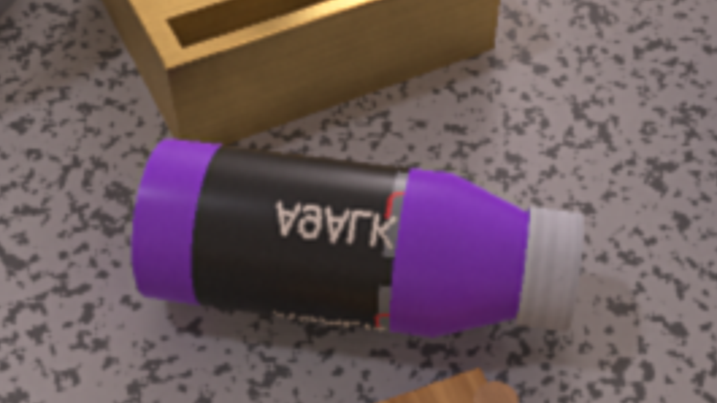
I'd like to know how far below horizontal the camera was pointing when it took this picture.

51°

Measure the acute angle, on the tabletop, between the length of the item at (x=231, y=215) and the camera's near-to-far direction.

80°

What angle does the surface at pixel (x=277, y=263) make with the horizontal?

57°

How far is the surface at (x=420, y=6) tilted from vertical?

0°

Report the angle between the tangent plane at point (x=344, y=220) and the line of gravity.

68°

